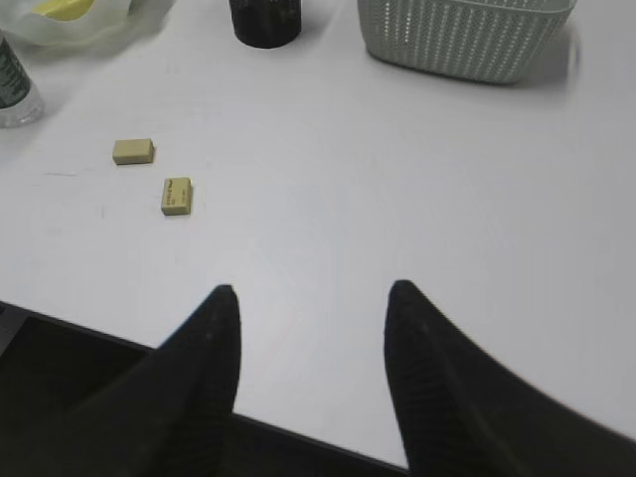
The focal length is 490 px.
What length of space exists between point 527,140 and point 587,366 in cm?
20.3

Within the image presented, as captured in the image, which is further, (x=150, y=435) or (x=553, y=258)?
(x=553, y=258)

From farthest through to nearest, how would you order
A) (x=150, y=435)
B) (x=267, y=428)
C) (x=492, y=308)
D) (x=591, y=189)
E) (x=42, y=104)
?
(x=42, y=104), (x=591, y=189), (x=492, y=308), (x=267, y=428), (x=150, y=435)

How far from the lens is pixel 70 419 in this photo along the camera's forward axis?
6.7cm

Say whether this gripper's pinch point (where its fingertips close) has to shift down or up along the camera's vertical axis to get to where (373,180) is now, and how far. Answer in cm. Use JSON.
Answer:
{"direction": "up", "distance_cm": 5.9}

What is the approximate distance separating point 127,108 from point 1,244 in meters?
0.164

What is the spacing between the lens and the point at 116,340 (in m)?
0.339

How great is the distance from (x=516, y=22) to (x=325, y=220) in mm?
234

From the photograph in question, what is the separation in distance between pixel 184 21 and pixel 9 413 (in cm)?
84.0

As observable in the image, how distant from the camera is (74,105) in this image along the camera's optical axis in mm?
471

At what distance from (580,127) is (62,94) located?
0.490 meters

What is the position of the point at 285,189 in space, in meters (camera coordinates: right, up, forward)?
(-0.029, 0.026, 0.409)

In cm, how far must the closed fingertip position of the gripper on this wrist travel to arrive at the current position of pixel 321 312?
22.9

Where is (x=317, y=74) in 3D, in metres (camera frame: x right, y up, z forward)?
(-0.003, 0.148, 0.494)

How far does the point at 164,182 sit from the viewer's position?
416 mm

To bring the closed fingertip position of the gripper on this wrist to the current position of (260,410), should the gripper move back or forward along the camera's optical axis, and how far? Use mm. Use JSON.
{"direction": "forward", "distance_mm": 189}

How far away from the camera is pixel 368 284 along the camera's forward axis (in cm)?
35.8

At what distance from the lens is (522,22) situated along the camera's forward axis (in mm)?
416

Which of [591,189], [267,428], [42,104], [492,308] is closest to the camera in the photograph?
[267,428]

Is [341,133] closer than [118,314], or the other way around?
[118,314]

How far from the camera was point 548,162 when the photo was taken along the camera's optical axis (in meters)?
0.421

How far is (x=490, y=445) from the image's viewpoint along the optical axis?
0.061 m

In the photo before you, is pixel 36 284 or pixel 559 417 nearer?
pixel 559 417

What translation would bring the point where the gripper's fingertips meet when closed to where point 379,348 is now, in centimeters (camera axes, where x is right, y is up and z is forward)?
(4.1, -6.1, 21.0)

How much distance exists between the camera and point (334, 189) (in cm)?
40.9

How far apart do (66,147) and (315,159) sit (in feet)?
0.736

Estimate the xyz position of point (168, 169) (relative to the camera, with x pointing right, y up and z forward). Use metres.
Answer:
(-0.132, 0.044, 0.424)
